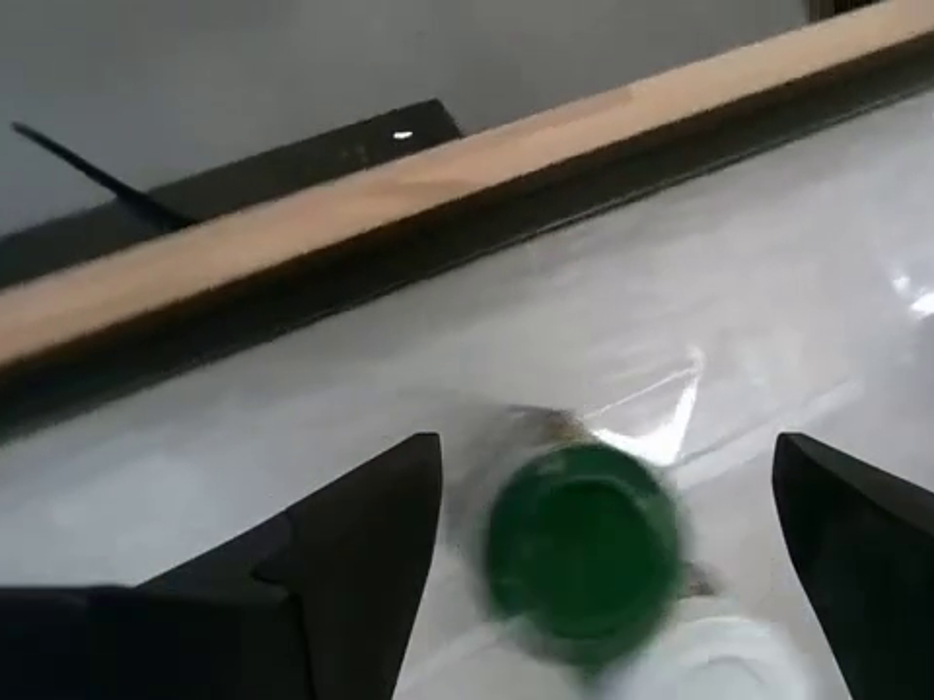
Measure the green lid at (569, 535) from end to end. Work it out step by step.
Real size ≈ 4.2 cm
Edges: (510, 482), (662, 619)
Apparent size = √((662 - 510)² + (619 - 482)²) = 205 px
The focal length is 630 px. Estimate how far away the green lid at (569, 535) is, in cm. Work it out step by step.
Depth = focal length · real size / apparent size = 630 · 4.2 / 205 = 12.9 cm
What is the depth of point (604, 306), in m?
0.241
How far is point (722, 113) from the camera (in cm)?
24.6
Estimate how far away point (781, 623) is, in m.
0.248
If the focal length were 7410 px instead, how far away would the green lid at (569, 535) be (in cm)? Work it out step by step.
Depth = focal length · real size / apparent size = 7410 · 4.2 / 205 = 151.8 cm
